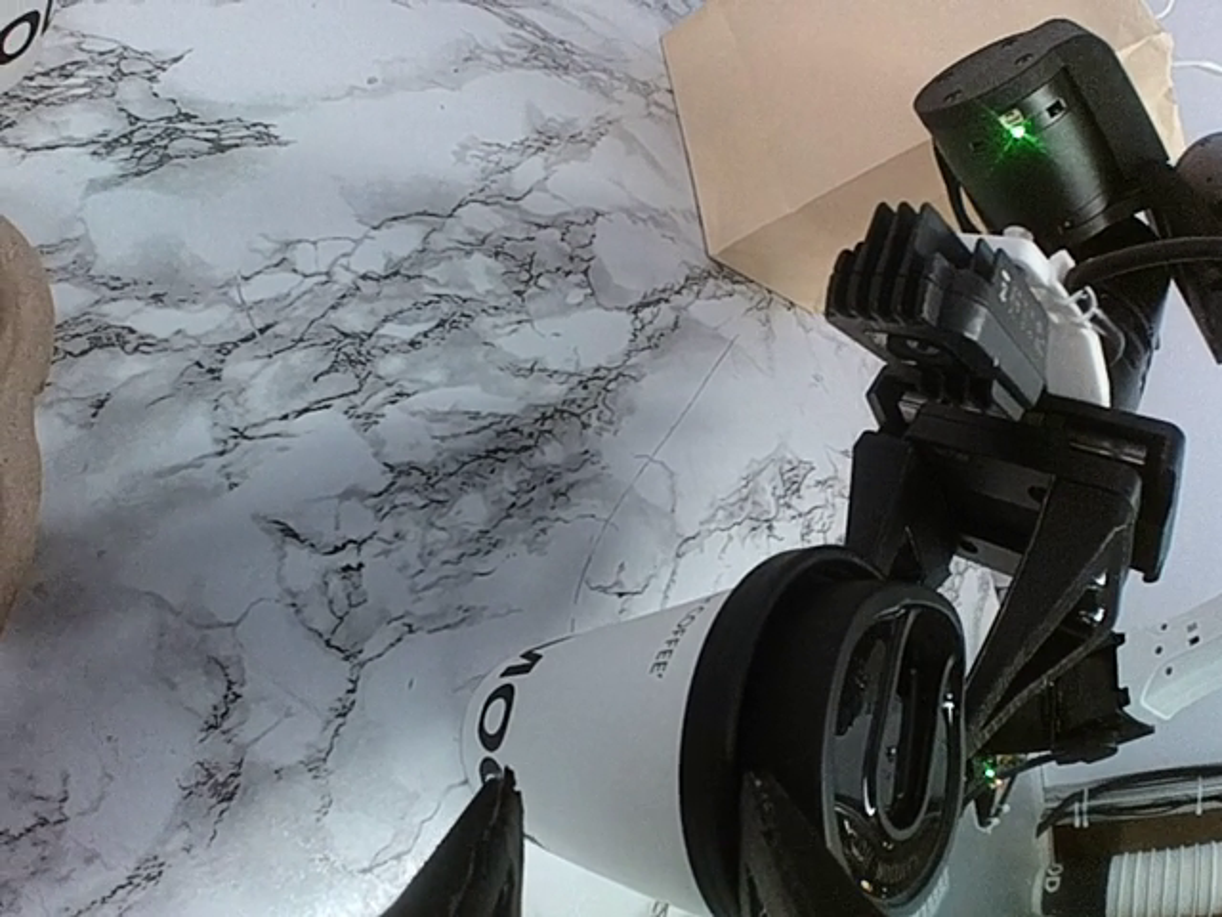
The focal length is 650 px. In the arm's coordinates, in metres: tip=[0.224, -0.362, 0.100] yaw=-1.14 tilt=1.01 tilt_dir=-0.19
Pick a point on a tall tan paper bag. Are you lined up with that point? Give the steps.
Tall tan paper bag: pixel (795, 90)
Going straight down, the gripper lands at: (390, 748)
Gap right in the image ≈ 0.151 m
Gap up in the image ≈ 0.319 m
Image right, in the arm's axes = (cos(yaw), sin(yaw)) = (cos(-1.14), sin(-1.14)) = (0.418, -0.909)
Image up, in the arm's axes = (-sin(yaw), cos(yaw)) = (0.909, 0.418)
Move = gap right · image right + gap up · image up = 0.151 · (0.418, -0.909) + 0.319 · (0.909, 0.418) = (0.353, -0.004) m
Goal = tip + move = (0.224, -0.362) + (0.353, -0.004) = (0.577, -0.366) m
Length of the move = √(0.353² + (-0.004)²) = 0.353 m
Lined up (within 0.02 m)? 0.353 ≥ 0.02, so no
